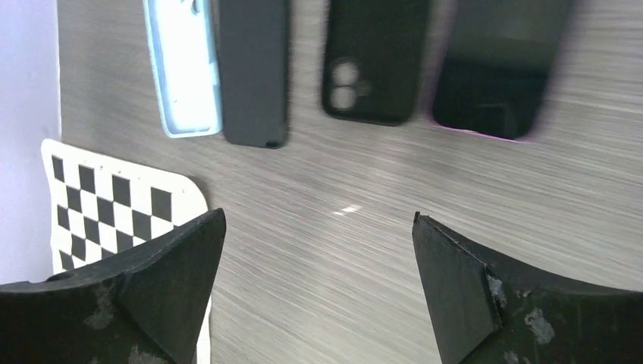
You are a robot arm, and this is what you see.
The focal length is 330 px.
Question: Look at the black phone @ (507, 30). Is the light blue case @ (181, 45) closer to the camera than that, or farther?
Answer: farther

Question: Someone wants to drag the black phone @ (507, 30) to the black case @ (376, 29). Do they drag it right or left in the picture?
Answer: left

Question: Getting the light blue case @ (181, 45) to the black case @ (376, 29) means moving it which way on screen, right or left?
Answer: right

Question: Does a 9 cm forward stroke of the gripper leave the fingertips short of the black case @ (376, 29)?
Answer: yep

